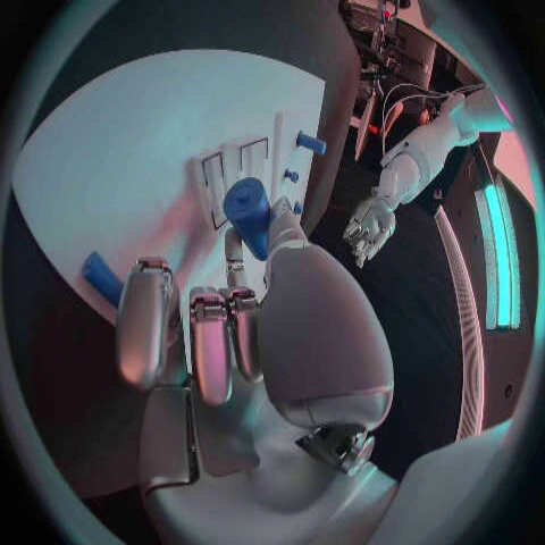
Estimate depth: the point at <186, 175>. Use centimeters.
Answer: It's 10.0cm away.
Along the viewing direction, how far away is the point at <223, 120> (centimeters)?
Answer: I'd say 10.1cm.
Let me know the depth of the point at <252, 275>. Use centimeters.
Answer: About 28.5cm.
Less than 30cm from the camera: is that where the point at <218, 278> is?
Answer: yes
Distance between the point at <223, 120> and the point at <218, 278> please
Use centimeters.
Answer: It comes to 14.4cm.
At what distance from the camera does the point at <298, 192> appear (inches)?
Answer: Roughly 11.8in from the viewpoint.
